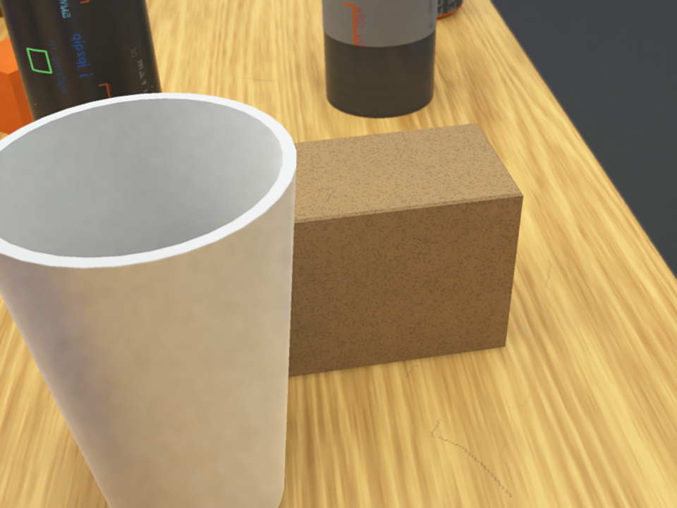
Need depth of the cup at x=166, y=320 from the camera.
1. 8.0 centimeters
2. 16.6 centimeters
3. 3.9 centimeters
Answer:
2.
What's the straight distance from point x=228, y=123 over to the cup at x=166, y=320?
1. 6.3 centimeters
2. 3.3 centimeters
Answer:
1.
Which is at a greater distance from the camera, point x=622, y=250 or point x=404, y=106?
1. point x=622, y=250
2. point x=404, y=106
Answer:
2.
